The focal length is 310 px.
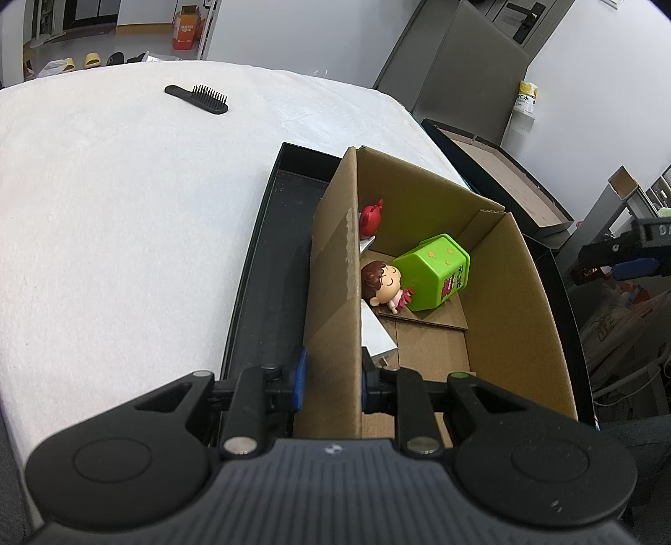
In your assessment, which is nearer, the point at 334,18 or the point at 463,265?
the point at 463,265

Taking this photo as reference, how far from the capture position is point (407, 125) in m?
0.543

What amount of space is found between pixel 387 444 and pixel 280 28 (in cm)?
161.6

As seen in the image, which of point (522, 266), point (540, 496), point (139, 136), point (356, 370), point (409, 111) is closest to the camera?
point (540, 496)

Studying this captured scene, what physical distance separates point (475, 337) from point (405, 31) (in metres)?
1.688

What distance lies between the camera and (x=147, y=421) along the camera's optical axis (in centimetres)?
6.0

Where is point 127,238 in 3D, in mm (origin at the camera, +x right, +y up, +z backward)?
(-170, 35, -217)

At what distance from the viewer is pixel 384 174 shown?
0.741 feet

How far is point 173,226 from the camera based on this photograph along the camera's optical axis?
0.241 meters

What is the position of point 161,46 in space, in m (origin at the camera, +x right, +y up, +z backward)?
(-1.159, 1.574, -1.420)

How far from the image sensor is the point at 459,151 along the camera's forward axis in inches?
22.32

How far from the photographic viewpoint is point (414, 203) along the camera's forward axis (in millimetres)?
250

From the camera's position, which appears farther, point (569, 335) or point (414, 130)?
point (414, 130)

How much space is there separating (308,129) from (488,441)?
44.7cm

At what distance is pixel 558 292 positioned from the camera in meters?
0.375

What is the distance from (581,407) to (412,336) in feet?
0.933

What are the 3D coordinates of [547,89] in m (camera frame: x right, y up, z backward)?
(0.698, 0.621, -0.694)

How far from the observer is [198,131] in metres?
0.332

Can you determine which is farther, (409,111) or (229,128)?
(409,111)

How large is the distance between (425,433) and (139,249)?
0.241 m

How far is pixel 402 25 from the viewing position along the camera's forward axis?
1198 mm

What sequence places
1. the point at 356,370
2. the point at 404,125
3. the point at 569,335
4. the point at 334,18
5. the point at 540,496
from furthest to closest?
1. the point at 334,18
2. the point at 404,125
3. the point at 569,335
4. the point at 356,370
5. the point at 540,496

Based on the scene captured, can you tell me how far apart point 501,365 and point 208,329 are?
0.717 feet
